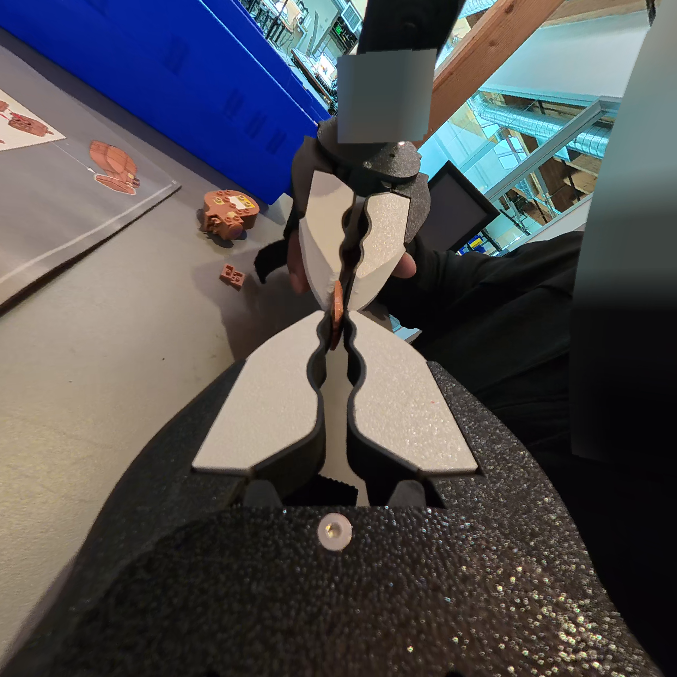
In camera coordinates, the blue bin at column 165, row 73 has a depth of 0.227 metres.
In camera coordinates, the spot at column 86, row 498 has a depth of 0.101 metres.
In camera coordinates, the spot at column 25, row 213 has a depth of 0.134 metres.
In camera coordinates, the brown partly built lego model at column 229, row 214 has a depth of 0.232 metres.
